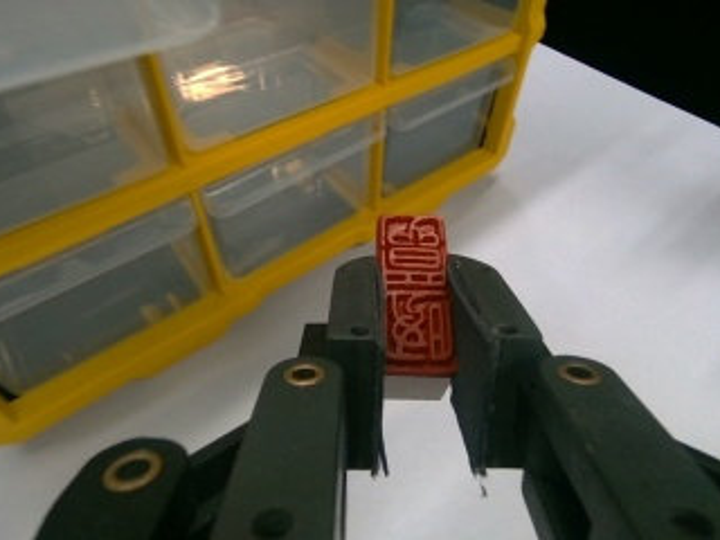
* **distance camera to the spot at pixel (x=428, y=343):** 9 centimetres
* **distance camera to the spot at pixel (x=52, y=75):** 9 centimetres
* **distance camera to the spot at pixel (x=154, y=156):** 21 centimetres
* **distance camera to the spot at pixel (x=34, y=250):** 19 centimetres
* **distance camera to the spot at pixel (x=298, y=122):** 25 centimetres
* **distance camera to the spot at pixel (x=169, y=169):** 22 centimetres
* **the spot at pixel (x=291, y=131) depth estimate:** 25 centimetres
